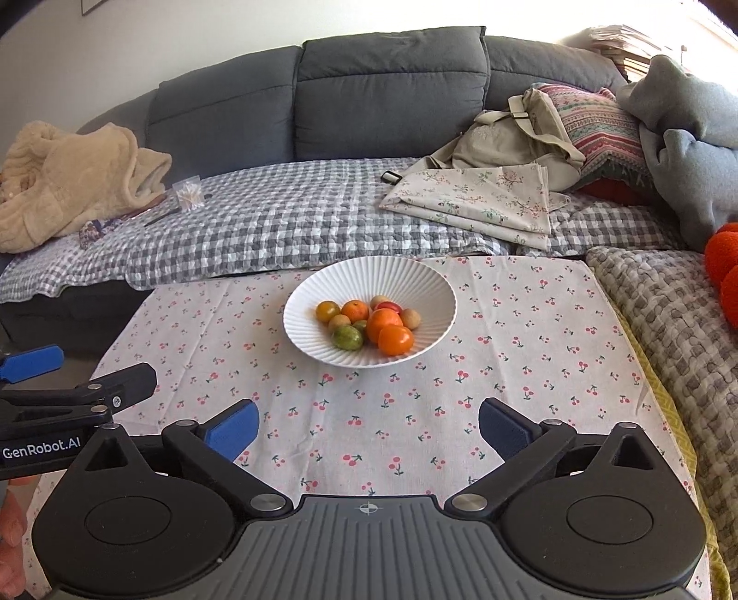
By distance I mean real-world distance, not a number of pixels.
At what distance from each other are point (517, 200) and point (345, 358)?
455 millimetres

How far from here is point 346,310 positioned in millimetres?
431

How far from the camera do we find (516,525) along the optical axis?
4.8 centimetres

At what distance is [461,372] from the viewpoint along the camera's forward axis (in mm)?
377

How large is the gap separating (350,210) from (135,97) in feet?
4.40

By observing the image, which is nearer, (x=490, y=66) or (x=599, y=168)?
(x=599, y=168)

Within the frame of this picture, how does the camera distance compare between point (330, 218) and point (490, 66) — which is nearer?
point (330, 218)

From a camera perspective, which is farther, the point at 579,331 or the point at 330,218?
the point at 330,218

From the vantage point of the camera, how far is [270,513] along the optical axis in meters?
0.05

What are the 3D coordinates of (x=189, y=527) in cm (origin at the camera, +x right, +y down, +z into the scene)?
(-3.1, 3.6, 4.5)

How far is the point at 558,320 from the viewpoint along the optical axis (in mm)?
418

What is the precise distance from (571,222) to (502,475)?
2.006 feet

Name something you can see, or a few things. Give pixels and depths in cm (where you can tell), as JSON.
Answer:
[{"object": "white ribbed bowl", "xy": [314, 295], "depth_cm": 46.7}, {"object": "woven cover", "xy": [669, 322]}]

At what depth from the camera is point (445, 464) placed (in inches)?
11.54

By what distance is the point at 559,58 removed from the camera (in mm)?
727

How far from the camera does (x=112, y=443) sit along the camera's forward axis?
67 mm

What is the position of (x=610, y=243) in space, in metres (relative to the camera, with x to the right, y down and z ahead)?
(0.445, -0.140, 0.513)

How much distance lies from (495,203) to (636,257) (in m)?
0.28
